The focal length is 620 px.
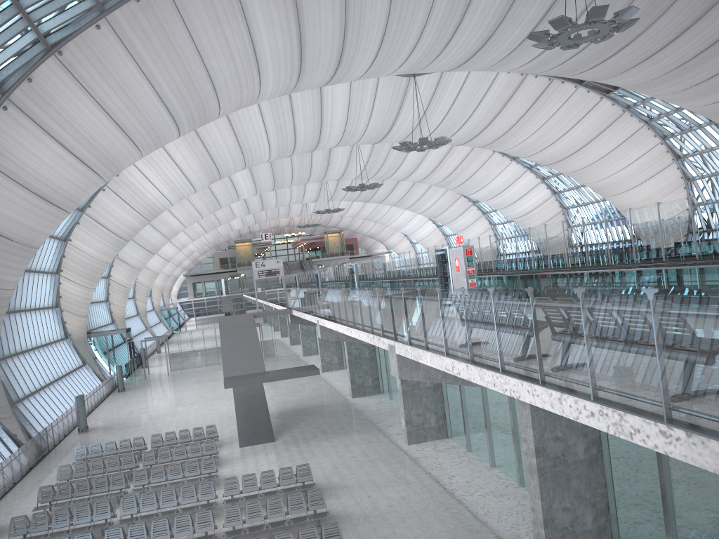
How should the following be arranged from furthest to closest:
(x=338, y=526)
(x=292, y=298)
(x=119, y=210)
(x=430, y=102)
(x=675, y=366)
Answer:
1. (x=430, y=102)
2. (x=119, y=210)
3. (x=292, y=298)
4. (x=338, y=526)
5. (x=675, y=366)

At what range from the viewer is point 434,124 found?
48331mm

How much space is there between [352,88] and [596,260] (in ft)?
97.1

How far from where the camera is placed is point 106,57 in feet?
74.2

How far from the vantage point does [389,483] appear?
1868cm

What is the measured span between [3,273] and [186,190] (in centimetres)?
2042

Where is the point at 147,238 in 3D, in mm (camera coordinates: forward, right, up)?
(60587, -20599, 2972)

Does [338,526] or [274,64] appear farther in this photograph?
[274,64]

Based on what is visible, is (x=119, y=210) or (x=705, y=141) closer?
(x=119, y=210)

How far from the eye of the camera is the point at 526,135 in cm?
5015

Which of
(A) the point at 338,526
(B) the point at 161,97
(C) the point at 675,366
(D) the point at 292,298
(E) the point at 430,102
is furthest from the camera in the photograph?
(E) the point at 430,102

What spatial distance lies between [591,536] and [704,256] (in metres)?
6.31

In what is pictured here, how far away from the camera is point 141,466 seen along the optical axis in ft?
78.1

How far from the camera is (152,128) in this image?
27.0 m

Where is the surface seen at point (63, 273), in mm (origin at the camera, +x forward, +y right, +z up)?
(41545, -19746, -258)

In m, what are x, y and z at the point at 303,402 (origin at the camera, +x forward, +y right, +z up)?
(32.42, -2.91, -6.93)

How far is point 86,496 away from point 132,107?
14.7m

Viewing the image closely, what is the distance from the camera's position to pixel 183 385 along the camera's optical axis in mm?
43097

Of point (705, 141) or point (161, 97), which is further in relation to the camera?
point (705, 141)

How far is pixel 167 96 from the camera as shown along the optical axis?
25.7 metres

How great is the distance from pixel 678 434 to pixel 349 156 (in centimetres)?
5978

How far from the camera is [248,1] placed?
77.5 feet

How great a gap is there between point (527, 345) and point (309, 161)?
187ft
